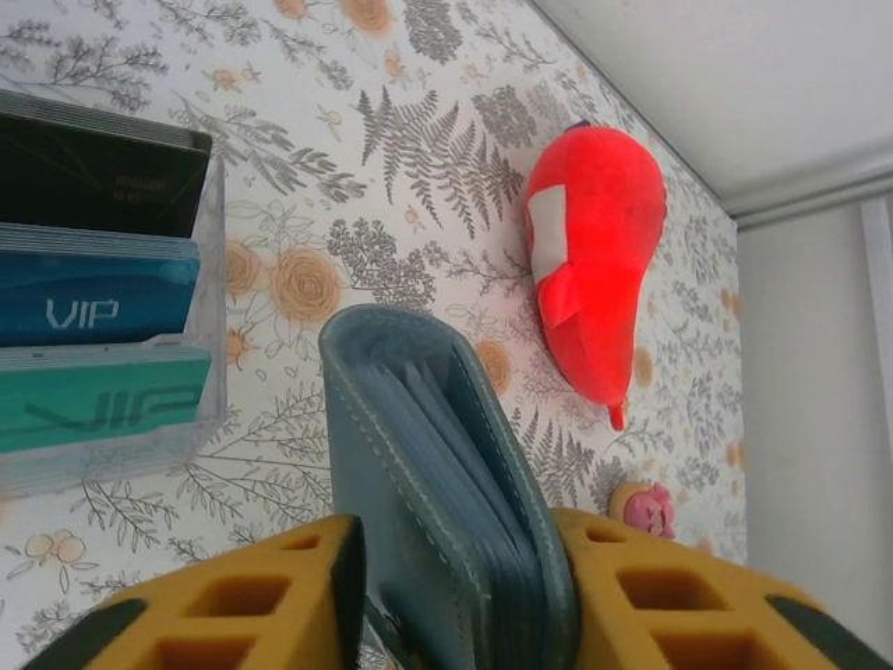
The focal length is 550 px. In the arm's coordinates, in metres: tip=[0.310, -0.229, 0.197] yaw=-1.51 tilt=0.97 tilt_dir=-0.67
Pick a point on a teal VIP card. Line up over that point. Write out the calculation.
Teal VIP card: at (63, 394)
Spot straight below the gripper: (138, 496)
Error right in the image ≈ -0.037 m
Error up in the image ≈ 0.035 m
Image right, in the arm's axes = (cos(yaw), sin(yaw)) = (cos(-1.51), sin(-1.51)) = (0.061, -0.998)
Image up, in the arm's axes = (-sin(yaw), cos(yaw)) = (0.998, 0.061)
Move = error right * image right + error up * image up = -0.037 * (0.061, -0.998) + 0.035 * (0.998, 0.061) = (0.033, 0.039) m
Goal = tip + move = (0.310, -0.229) + (0.033, 0.039) = (0.343, -0.190) m
Distance to move = sqrt(0.033^2 + 0.039^2) = 0.051 m
Lined up to begin with (within 0.02 m)? 0.051 >= 0.02, so no
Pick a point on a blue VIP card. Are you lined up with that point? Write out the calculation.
Blue VIP card: at (76, 286)
Spot straight below the gripper: (138, 496)
Error right in the image ≈ -0.039 m
Error up in the image ≈ 0.069 m
Image right, in the arm's axes = (cos(yaw), sin(yaw)) = (cos(-1.51), sin(-1.51)) = (0.061, -0.998)
Image up, in the arm's axes = (-sin(yaw), cos(yaw)) = (0.998, 0.061)
Move = error right * image right + error up * image up = -0.039 * (0.061, -0.998) + 0.069 * (0.998, 0.061) = (0.066, 0.043) m
Goal = tip + move = (0.310, -0.229) + (0.066, 0.043) = (0.376, -0.186) m
Distance to move = sqrt(0.066^2 + 0.043^2) = 0.079 m
Lined up (within 0.02 m)? 0.079 >= 0.02, so no
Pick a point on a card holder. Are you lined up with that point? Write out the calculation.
Card holder: at (469, 582)
Spot straight below the gripper: (138, 496)
Error right in the image ≈ -0.017 m, after correcting for the viewing angle (in raw pixels, the point is right of the landing spot)
Error up in the image ≈ -0.002 m
Image right, in the arm's axes = (cos(yaw), sin(yaw)) = (cos(-1.51), sin(-1.51)) = (0.061, -0.998)
Image up, in the arm's axes = (-sin(yaw), cos(yaw)) = (0.998, 0.061)
Move = error right * image right + error up * image up = -0.017 * (0.061, -0.998) + (-0.002) * (0.998, 0.061) = (-0.003, 0.017) m
Goal = tip + move = (0.310, -0.229) + (-0.003, 0.017) = (0.307, -0.212) m
Distance to move = sqrt((-0.003)^2 + 0.017^2) = 0.017 m
Lined up (within 0.02 m)? 0.017 < 0.02, so yes
